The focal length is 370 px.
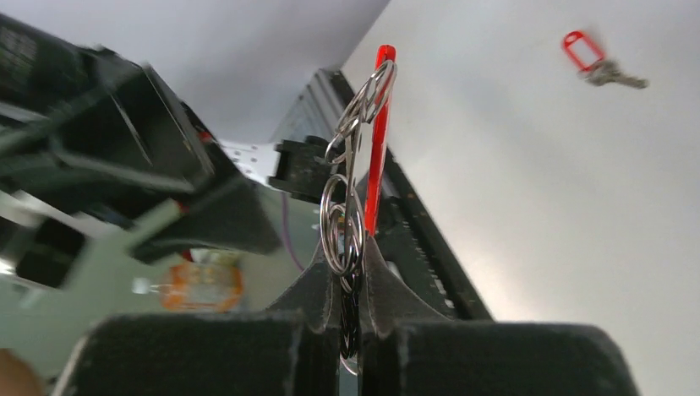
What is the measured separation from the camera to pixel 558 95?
1.270ft

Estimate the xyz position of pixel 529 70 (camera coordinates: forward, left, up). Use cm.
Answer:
(41.7, -20.8, 14.8)

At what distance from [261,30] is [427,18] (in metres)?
0.30

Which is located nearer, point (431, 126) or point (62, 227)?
point (62, 227)

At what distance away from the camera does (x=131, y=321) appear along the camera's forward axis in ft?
0.11

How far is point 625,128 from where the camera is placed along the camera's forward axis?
33.6 cm

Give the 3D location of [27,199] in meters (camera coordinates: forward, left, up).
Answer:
(0.226, 0.200, -0.001)

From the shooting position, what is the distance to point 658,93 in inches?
12.66

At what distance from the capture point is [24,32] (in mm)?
232

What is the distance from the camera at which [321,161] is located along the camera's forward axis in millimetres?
475

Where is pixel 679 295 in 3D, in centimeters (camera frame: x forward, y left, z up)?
(28.5, -26.4, -7.8)

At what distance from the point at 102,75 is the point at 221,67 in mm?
450

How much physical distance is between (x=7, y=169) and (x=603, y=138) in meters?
0.45

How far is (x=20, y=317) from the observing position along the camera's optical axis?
0.89 metres

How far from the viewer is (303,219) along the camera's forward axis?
0.68 meters

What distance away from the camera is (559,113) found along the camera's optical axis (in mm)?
382

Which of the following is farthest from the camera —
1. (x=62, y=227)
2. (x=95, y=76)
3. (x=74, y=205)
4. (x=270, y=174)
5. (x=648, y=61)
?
(x=270, y=174)

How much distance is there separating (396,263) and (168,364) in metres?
0.48

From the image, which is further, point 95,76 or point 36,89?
point 95,76

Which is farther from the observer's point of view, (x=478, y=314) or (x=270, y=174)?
(x=270, y=174)

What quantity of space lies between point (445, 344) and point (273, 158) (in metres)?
0.47

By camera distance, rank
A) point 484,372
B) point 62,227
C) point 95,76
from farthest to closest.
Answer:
1. point 95,76
2. point 62,227
3. point 484,372

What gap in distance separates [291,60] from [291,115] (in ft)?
0.40
